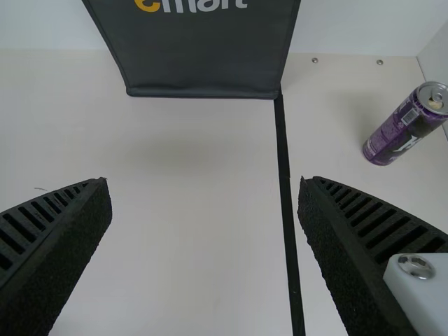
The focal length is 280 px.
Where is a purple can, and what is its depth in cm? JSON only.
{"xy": [423, 111], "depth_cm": 35.3}
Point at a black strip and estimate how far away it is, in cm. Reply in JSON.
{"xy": [296, 304], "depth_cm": 38.7}
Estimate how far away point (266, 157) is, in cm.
48.8
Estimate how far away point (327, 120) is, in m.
0.524
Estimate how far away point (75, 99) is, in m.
0.535
